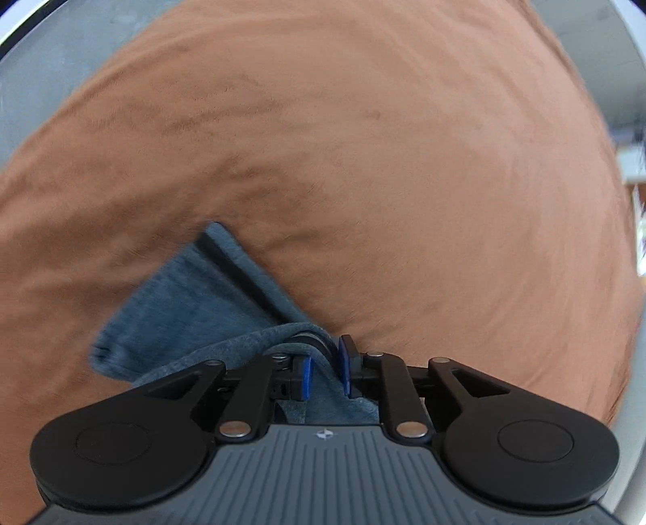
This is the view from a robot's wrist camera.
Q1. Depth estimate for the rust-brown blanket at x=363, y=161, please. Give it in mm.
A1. 188 millimeters, roughly.

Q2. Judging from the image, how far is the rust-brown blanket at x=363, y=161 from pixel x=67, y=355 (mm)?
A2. Looks like 227 millimeters.

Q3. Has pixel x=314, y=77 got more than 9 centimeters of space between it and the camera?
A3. Yes.

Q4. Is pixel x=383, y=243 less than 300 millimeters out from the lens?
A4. Yes.

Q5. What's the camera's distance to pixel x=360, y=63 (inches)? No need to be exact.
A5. The depth is 7 inches.

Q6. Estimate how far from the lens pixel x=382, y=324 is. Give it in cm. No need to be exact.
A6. Roughly 19 centimeters.

